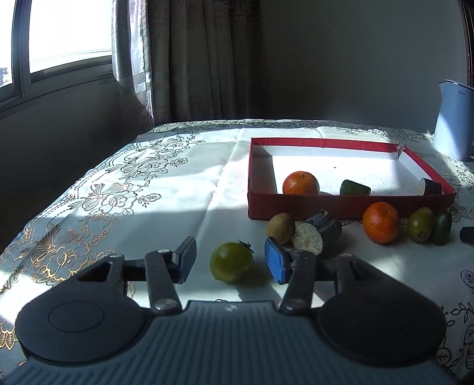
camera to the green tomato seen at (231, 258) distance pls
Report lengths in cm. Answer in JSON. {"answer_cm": 16}
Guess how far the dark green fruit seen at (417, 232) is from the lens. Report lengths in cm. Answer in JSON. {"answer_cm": 17}
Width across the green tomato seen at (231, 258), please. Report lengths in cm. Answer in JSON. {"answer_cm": 3}
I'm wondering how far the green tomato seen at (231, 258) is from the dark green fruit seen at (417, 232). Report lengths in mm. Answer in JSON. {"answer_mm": 198}
